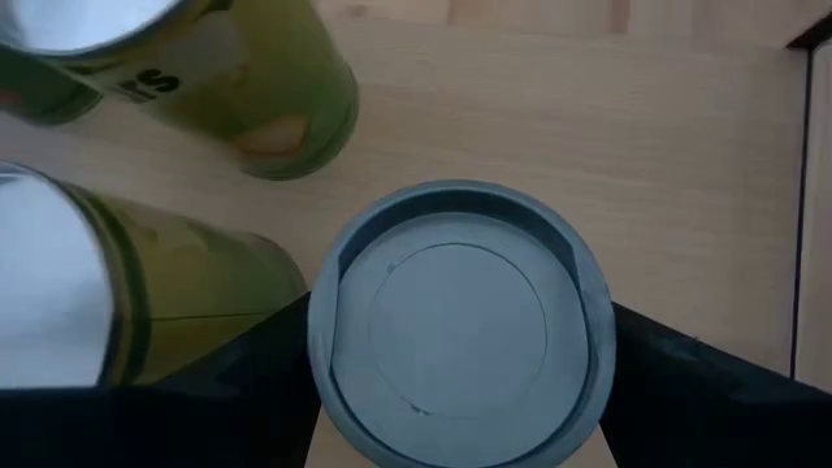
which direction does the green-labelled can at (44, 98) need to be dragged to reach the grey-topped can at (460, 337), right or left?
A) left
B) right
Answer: B
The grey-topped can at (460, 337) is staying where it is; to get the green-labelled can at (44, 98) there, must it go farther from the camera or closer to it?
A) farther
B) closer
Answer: B
